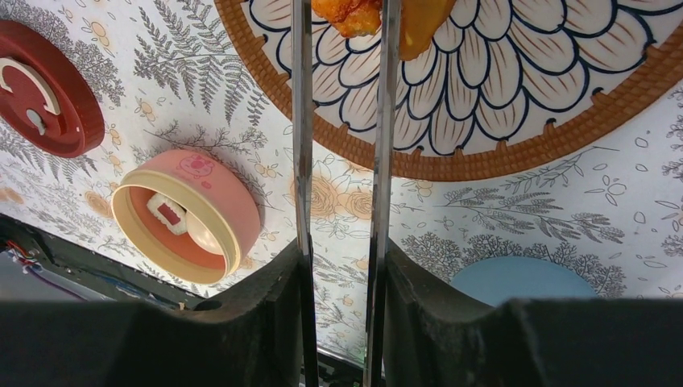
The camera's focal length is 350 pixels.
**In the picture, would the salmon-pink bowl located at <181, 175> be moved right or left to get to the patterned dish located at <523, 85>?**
right

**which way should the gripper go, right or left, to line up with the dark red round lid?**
left

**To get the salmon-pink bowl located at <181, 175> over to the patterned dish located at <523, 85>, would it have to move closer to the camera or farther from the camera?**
closer

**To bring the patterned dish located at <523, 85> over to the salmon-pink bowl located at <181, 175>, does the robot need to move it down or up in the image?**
down

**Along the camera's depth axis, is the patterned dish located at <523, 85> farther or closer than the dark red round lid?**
closer

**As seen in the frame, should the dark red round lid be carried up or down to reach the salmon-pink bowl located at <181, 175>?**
down

